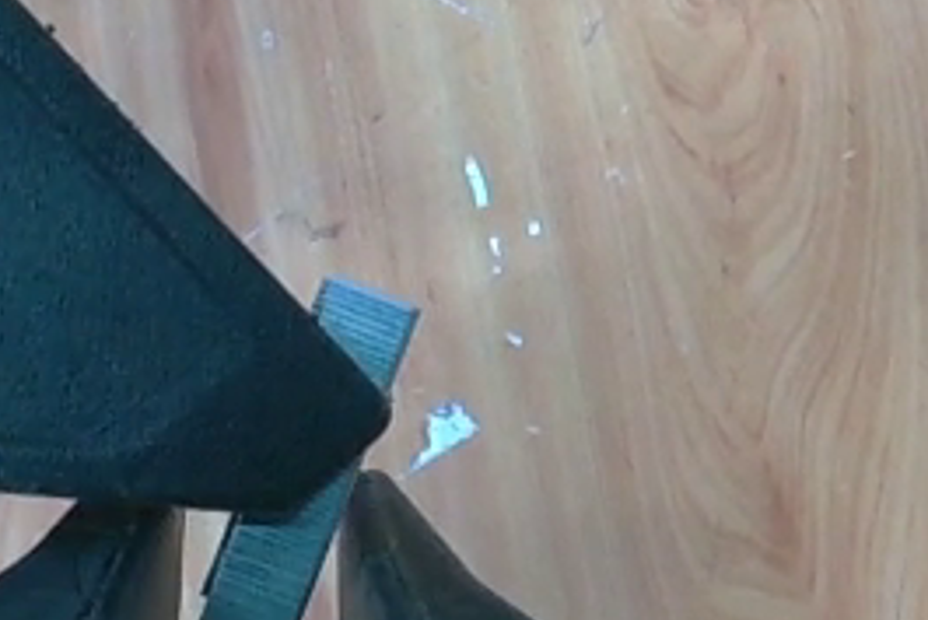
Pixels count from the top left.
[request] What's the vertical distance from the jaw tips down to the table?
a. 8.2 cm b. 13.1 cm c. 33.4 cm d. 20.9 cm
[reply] a
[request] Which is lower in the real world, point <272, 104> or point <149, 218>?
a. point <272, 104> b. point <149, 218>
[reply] a
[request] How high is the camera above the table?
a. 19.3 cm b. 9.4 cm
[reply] a
